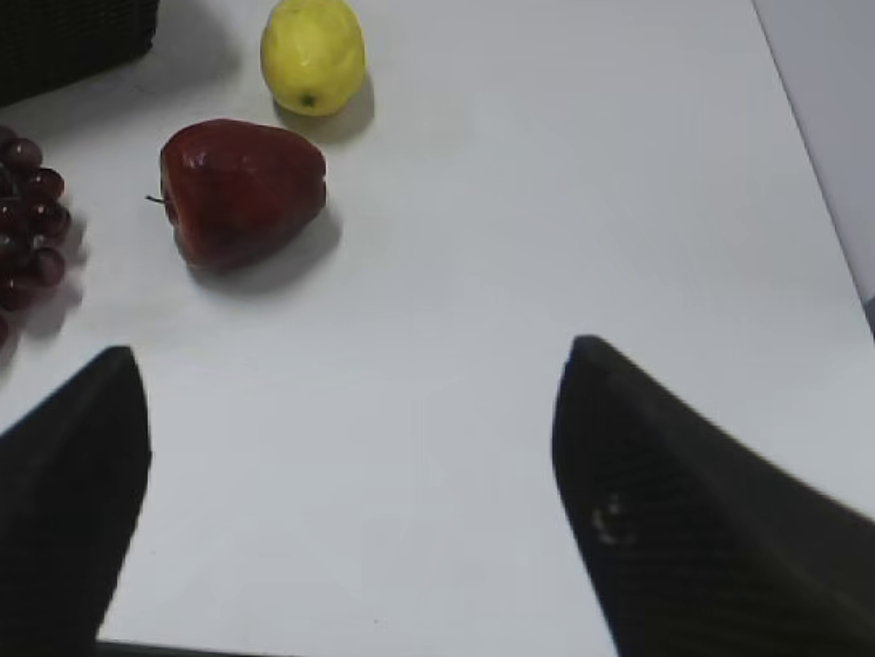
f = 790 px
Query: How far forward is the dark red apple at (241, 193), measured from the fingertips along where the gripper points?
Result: 23.9 centimeters.
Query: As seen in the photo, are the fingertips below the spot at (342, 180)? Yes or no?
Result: Yes.
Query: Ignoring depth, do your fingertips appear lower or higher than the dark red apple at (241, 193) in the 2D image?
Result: Lower.
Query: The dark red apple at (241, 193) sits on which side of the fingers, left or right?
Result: Left.
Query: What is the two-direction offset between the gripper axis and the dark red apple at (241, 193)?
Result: Left: 4.9 centimeters, down: 5.6 centimeters.
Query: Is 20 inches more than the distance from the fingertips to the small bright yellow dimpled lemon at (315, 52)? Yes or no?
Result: Yes.
